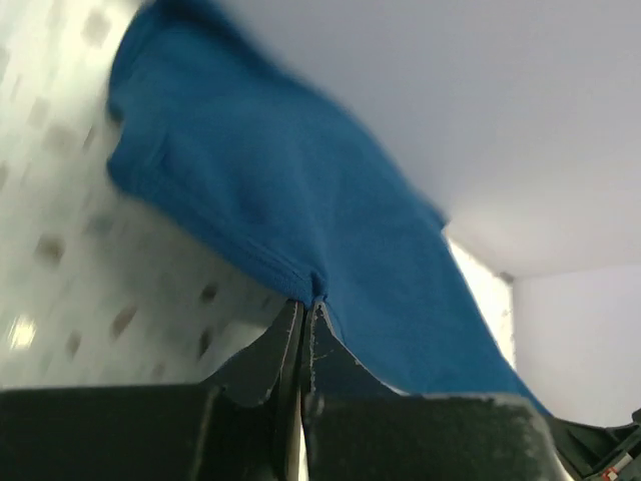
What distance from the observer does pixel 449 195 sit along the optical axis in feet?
2.22

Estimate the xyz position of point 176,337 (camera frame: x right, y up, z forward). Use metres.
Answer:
(-0.129, -0.080, 0.334)

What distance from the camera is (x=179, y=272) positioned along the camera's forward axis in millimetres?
347

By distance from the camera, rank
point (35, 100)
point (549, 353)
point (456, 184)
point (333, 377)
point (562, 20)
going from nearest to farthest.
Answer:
point (333, 377)
point (35, 100)
point (562, 20)
point (456, 184)
point (549, 353)

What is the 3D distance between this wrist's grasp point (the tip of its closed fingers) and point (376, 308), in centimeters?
20.7

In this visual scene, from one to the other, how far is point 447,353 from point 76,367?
0.31 meters

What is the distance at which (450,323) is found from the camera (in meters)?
0.38

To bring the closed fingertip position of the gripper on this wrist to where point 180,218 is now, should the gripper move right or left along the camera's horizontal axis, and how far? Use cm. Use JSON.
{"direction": "left", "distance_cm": 9.3}

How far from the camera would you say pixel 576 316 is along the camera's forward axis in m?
0.86

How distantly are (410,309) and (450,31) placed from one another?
11.14 inches

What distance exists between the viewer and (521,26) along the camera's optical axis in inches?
14.92

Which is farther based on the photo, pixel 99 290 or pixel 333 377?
pixel 99 290

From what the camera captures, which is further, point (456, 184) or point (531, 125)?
point (456, 184)

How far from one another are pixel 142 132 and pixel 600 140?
1.786 ft

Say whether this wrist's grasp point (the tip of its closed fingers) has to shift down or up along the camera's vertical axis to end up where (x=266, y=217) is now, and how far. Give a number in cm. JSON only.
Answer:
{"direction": "up", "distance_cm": 4.2}

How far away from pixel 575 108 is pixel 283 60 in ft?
1.16

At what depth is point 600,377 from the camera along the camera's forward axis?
0.79 meters

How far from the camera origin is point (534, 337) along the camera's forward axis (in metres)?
0.91

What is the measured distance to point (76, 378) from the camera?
27.6 cm

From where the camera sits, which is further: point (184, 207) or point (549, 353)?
point (549, 353)

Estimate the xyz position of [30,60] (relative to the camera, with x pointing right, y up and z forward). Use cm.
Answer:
(-22.6, 14.0, 29.5)

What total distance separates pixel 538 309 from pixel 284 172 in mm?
848

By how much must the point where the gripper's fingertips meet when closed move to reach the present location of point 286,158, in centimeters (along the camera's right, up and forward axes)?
(-2.4, 9.2, 16.4)

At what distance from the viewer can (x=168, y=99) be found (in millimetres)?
309

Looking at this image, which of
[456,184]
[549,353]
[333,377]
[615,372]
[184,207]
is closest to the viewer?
[333,377]

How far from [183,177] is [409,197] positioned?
0.21 metres

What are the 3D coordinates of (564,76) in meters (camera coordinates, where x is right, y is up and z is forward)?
(0.261, 0.184, 0.425)
